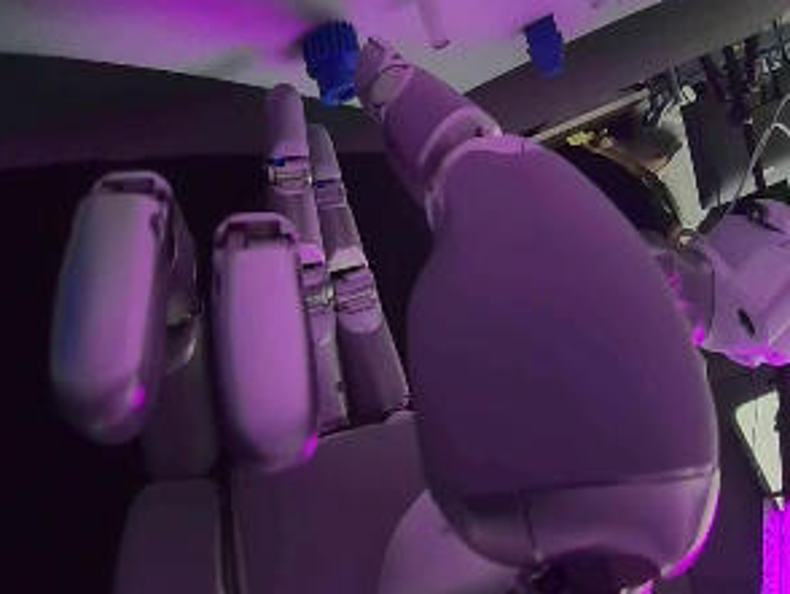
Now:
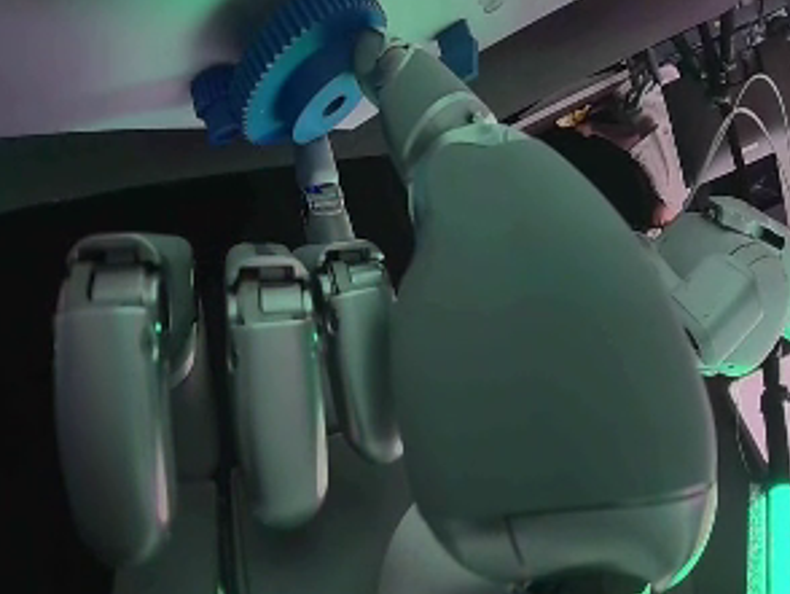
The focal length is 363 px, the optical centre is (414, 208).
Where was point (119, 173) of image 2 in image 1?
[186, 134]
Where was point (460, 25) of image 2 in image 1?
[549, 20]
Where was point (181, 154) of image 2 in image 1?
[253, 122]
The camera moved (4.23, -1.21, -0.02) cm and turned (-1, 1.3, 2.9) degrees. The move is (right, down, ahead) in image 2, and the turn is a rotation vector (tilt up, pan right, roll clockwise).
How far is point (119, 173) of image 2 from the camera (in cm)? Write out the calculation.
Match in image 1: (186, 134)
Lens distortion: too large to triangulate
Estimated depth ≈ 16.9 cm
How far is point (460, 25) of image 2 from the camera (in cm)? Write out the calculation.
Match in image 1: (549, 20)
Lens distortion: too large to triangulate
Estimated depth ≈ 18.2 cm
